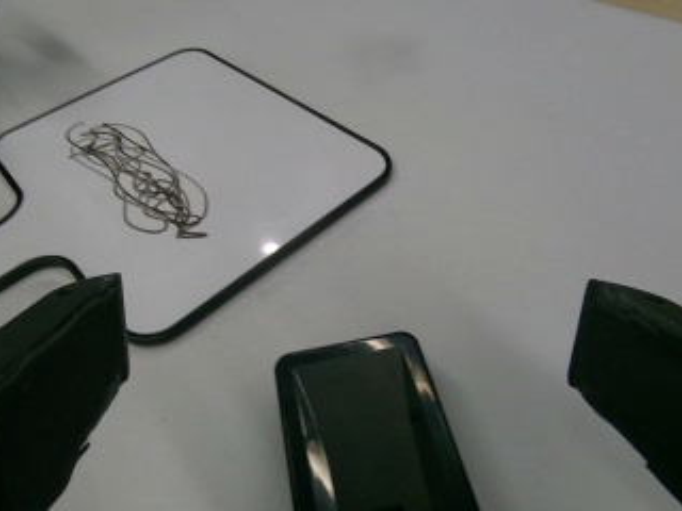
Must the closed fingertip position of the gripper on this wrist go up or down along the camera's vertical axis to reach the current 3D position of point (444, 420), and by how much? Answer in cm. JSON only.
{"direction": "down", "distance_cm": 4.3}

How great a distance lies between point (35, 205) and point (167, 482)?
0.557ft

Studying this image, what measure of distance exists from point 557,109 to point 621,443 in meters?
0.192

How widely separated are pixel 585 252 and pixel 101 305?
0.667 feet

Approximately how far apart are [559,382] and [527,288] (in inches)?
1.65

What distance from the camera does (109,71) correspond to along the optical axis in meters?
0.328

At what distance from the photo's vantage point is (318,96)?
0.295 meters

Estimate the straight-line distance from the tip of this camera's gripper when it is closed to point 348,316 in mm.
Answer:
83

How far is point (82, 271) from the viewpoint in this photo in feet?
0.677

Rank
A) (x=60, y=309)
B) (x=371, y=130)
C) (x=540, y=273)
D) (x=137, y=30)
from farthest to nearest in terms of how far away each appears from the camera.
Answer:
1. (x=137, y=30)
2. (x=371, y=130)
3. (x=540, y=273)
4. (x=60, y=309)

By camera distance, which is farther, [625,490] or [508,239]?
[508,239]

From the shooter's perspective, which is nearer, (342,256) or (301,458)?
(301,458)

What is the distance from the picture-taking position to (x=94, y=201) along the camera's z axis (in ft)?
0.774

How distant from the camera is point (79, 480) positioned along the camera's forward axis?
153mm

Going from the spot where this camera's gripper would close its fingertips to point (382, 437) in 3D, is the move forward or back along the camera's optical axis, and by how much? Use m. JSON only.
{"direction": "forward", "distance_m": 0.024}

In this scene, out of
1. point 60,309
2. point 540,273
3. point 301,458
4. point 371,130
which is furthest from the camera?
point 371,130

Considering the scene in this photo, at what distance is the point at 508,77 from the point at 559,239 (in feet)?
0.445

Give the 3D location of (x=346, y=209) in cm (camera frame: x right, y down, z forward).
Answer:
(0.2, -2.2, 22.8)

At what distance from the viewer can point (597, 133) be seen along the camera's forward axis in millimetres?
266

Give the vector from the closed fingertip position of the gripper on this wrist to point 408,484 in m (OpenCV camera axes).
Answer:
(0.019, 0.056, 0.016)

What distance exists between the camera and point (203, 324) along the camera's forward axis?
19.1 centimetres

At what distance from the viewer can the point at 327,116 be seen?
0.276 m

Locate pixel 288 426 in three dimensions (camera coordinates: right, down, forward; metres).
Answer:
(-0.016, 0.052, 0.141)

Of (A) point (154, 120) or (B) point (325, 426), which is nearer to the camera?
(B) point (325, 426)

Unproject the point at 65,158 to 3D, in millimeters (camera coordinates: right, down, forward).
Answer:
(-163, -57, 259)

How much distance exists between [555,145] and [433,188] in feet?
0.246

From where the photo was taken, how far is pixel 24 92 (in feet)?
1.034
